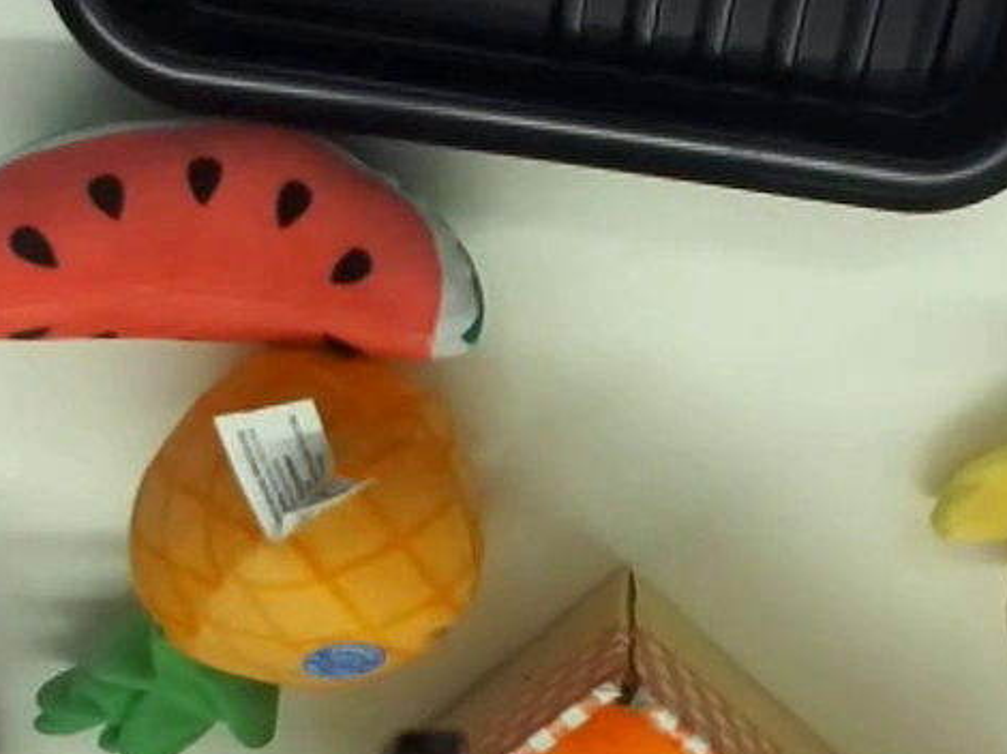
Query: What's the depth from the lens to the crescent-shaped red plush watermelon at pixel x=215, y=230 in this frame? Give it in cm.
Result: Estimated at 36.4 cm.
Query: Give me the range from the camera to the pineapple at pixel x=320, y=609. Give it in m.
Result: Depth: 0.365 m.
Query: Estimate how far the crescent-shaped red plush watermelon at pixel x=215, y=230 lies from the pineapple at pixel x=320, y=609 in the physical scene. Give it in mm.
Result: Approximately 91 mm.
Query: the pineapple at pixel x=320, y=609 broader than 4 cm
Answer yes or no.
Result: yes
